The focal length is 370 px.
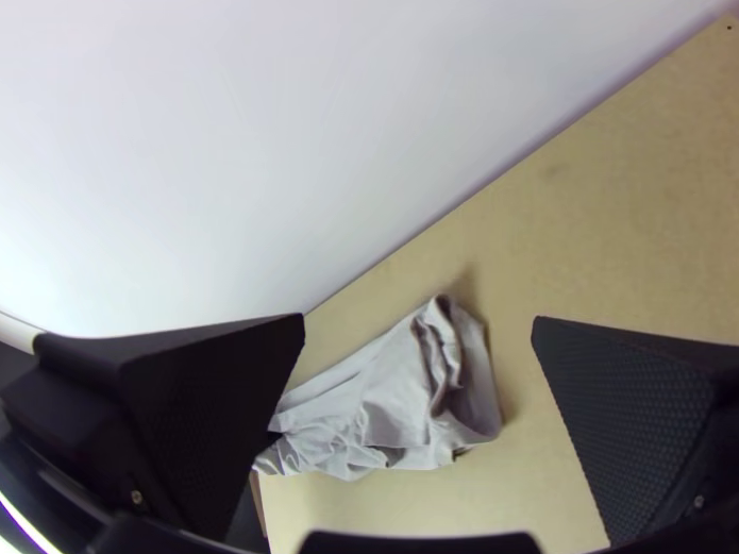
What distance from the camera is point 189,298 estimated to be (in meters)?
0.68

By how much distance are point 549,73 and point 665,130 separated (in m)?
0.15

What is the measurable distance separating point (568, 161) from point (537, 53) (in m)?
0.13

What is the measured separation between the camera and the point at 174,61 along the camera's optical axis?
277 mm

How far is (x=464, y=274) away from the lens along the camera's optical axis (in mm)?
443

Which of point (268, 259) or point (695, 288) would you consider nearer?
point (695, 288)

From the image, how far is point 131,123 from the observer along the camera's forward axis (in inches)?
12.86

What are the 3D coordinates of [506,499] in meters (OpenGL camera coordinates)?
(0.136, -0.247, -0.323)

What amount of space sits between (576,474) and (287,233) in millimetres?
484

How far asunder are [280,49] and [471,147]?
259 mm

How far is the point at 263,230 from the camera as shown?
0.52m

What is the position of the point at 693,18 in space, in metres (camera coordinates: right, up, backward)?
(0.390, 0.309, -0.223)

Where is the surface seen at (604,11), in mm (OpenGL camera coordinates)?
(241, 277, -247)

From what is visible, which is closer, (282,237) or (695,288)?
(695,288)

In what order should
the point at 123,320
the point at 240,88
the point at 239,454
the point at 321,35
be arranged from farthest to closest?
the point at 123,320
the point at 240,88
the point at 321,35
the point at 239,454

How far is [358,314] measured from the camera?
0.61 metres

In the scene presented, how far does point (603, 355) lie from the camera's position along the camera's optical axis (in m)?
0.07

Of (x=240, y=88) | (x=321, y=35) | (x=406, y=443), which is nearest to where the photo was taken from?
(x=321, y=35)

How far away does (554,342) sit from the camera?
0.09 meters

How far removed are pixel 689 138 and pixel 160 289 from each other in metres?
0.84

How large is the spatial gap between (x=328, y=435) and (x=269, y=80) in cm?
55.5

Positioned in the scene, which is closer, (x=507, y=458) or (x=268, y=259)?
(x=507, y=458)

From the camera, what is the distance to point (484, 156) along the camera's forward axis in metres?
0.44
